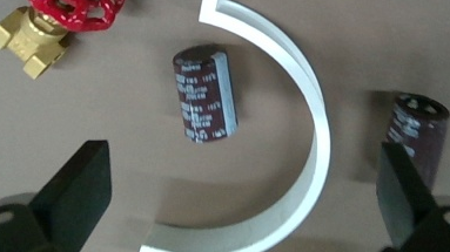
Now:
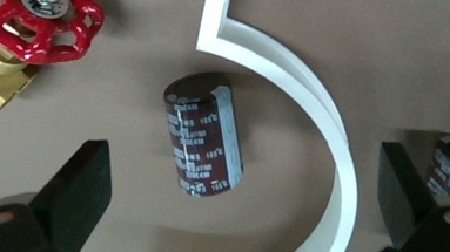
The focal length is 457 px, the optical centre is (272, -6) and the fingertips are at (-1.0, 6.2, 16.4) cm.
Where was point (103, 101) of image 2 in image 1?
[123, 68]
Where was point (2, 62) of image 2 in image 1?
[45, 34]
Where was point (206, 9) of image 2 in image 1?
out of view
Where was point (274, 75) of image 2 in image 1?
[262, 43]
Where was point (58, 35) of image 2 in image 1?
[90, 10]
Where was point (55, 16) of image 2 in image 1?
out of view
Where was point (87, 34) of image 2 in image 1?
[113, 10]
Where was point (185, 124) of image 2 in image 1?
[190, 82]
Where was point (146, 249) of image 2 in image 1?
[157, 195]
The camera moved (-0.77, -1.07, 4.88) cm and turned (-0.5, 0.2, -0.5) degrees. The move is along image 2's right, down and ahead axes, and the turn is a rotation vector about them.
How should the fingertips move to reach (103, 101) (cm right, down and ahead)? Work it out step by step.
In image 1: (123, 68)
Lens distortion: small
Without the rotation = (123, 68) rotated by (0.5, -0.2, 0.5) degrees = (121, 63)
Disparity in y = 63 − 101 = -38 px
Pixels from centre = 63 − (-6) = 69 px
Depth = (focal length × move down − pixels from centre × move ahead) / disparity = (457 × (-1.07) − 69 × 4.88) / (-38) = (-488.99 − 336.72) / (-38) = -825.71 / (-38) = 21.7 cm
Right of the camera = (x − centre x) × depth / focal length = (103 − 272) × 21.7 / 457 = -8.0 cm
Down from the camera = (y − centre y) × depth / focal length = (101 − (-6)) × 21.7 / 457 = 5.1 cm
Offset = (right, down, depth) − fingertips = (-8.0, 5.1, 21.7) − (-1.0, 6.2, 16.4) = (-7.0, -1.1, 5.3) cm
If I closed now, would that point be between the fingertips? no
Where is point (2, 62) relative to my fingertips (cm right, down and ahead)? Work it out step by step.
In image 1: (45, 34)
Lens distortion: small
Without the rotation = (45, 34) rotated by (0.5, -0.2, 0.5) degrees = (43, 28)
Disparity in x = 43 − 2 = 41 px
Pixels from centre = 43 − 272 = -229 px
Depth = (focal length × move right − pixels from centre × move ahead) / disparity = (457 × (-0.77) − (-229) × 4.88) / 41 = (-351.89 − (-1117.52)) / 41 = 765.63 / 41 = 18.7 cm
Right of the camera ≈ -11.2 cm
Down from the camera ≈ 2.8 cm
Offset = (right, down, depth) − fingertips = (-11.2, 2.8, 18.7) − (-1.0, 6.2, 16.4) = (-10.2, -3.4, 2.3) cm
If I closed now, would that point be between the fingertips? no
